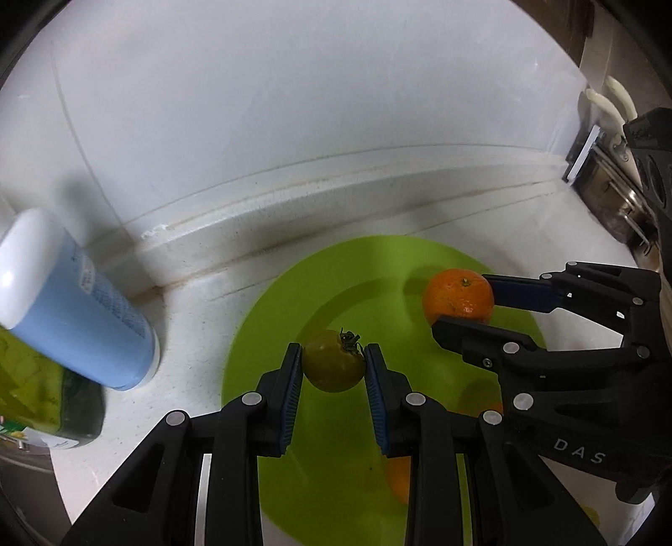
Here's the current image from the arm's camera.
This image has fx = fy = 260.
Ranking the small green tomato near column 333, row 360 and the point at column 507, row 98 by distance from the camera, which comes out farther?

The point at column 507, row 98, by depth.

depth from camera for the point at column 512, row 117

Estimated at 20.2 cm.

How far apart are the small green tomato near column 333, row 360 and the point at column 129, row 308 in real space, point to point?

My estimate is 12.5 cm.

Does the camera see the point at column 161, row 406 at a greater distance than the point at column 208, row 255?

No

